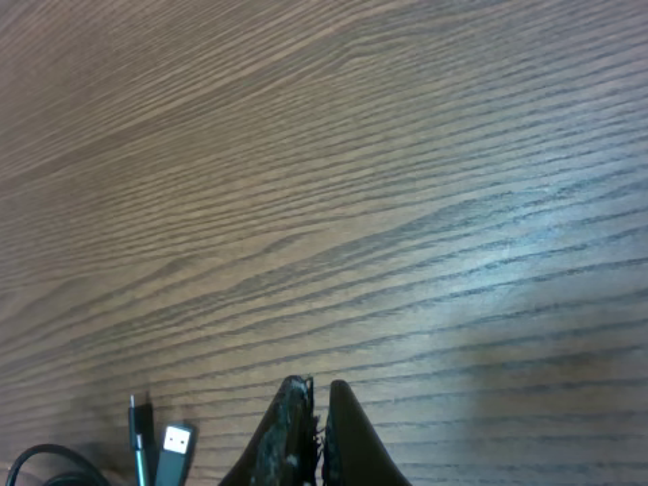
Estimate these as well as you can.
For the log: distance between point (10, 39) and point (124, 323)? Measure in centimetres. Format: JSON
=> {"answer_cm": 28.9}
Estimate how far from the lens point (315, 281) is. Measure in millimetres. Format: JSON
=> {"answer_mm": 210}
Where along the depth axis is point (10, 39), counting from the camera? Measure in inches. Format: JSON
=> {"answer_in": 14.7}
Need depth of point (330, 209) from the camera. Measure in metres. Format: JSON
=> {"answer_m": 0.211}
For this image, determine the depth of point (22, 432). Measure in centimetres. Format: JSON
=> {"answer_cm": 30.1}
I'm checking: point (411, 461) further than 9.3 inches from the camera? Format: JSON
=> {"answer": false}
